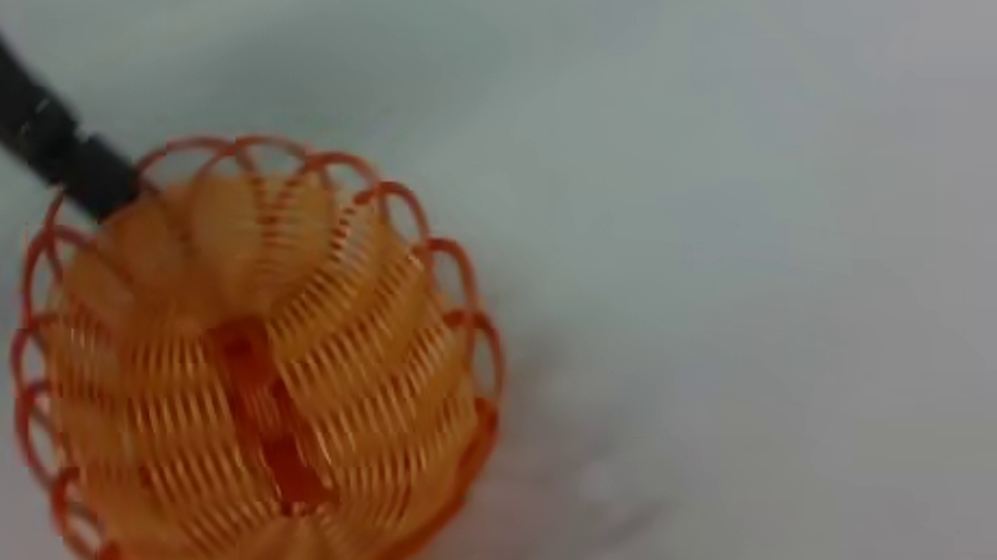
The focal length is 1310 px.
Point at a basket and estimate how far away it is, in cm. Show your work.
Position in the image: (258, 362)
Edges: (14, 372), (502, 372)
Size in the image = 502 - 14 = 488 px
Actual size ~ 14.4 cm
Depth = focal length * actual size / size in the image = 1310 * 14.4 / 488 = 38.7 cm
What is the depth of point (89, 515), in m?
0.325
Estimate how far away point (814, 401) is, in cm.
34.0
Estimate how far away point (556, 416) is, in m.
0.352
